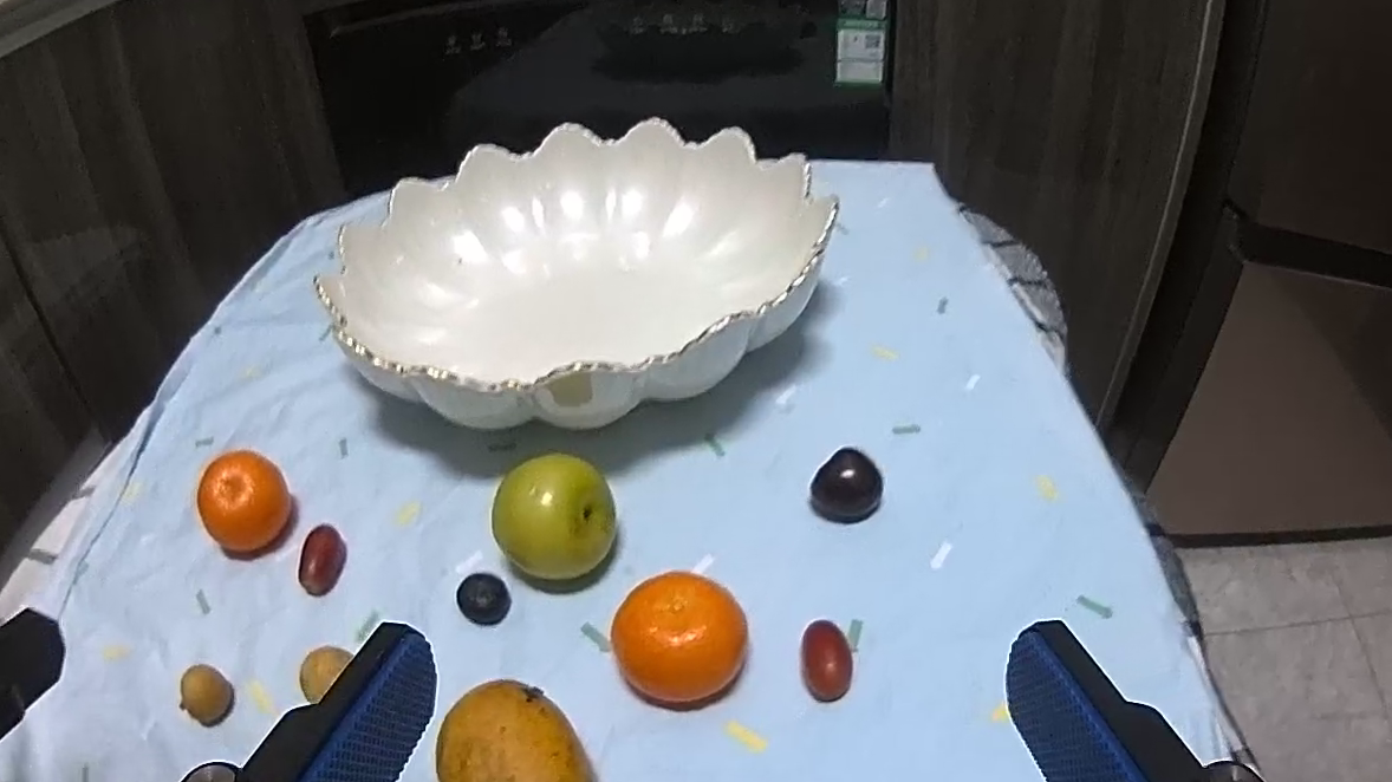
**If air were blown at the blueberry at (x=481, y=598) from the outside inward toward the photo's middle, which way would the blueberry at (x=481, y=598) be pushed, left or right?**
right

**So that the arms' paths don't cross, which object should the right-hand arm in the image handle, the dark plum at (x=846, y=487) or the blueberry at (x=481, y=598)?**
the dark plum

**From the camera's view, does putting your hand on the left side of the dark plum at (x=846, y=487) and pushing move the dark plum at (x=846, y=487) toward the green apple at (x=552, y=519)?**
no

